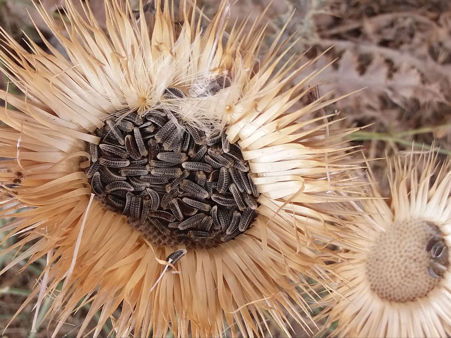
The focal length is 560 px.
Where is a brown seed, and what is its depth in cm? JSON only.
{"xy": [154, 179], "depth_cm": 9.5}
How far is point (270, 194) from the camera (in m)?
0.09
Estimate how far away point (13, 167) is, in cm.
8.3
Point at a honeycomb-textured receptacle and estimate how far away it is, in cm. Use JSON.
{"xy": [401, 262], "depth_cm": 10.5}
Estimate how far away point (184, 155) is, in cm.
9.5
